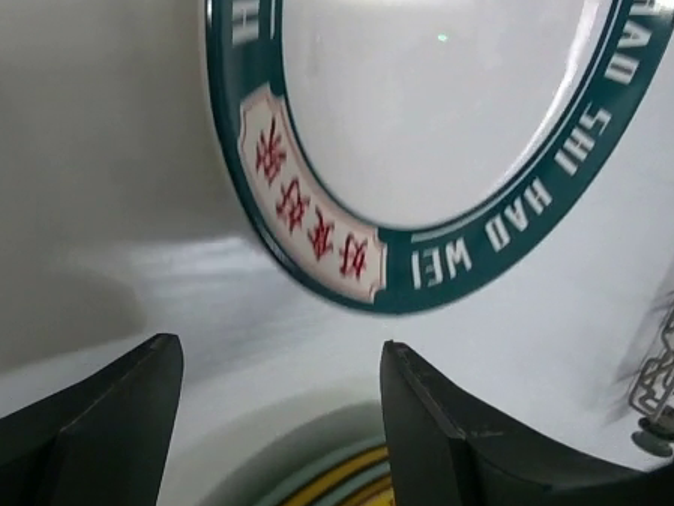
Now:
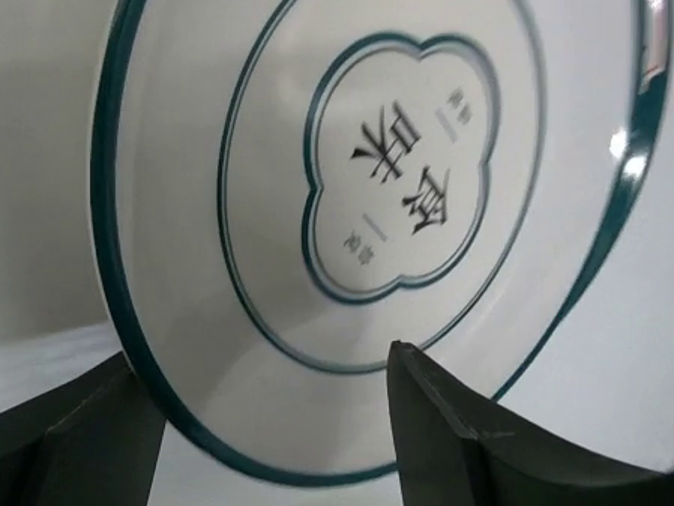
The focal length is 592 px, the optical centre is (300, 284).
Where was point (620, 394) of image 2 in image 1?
[595, 283]
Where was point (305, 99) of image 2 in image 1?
out of view
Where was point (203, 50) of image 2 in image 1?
out of view
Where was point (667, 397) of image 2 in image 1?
[631, 289]
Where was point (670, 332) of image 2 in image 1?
[644, 221]
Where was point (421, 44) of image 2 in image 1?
out of view
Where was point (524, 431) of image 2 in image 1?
on the gripper
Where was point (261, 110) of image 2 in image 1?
out of view
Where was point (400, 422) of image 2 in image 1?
on the gripper
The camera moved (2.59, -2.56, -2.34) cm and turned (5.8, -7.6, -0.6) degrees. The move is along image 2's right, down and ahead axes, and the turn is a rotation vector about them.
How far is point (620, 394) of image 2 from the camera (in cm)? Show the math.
In image 1: (595, 283)
Lens distortion: small
With the camera's turn undone = (595, 283) rotated by (-5.8, 7.6, 0.6) degrees = (702, 349)
Shift in x = 702 - 620 = 82 px
Pixels from centre = 702 - 300 = 402 px
Depth = (focal length * move right - pixels from centre * move ahead) / shift = (592 * 2.59 - 402 * (-2.34)) / 82 = (1533.28 - (-940.68)) / 82 = 2473.96 / 82 = 30.2 cm
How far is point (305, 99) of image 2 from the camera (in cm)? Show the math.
In image 1: out of view, so can't triangulate
Depth by eye ≈ 14.4 cm
